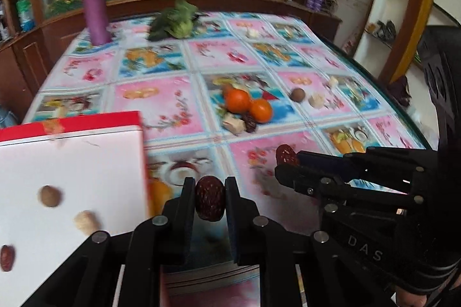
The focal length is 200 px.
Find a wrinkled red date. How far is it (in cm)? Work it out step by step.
Location: (209, 195)
Opposite edges: (210, 175), (210, 221)
Apparent size = 221 - 175 = 46 px
Physical size: about 2.7 cm
Distance = focal length * physical size / apparent size = 200 * 2.7 / 46 = 11.7 cm
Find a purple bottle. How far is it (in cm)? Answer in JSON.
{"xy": [100, 21], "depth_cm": 37.8}
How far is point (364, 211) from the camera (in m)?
0.069
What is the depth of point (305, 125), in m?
0.265
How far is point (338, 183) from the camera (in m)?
0.098
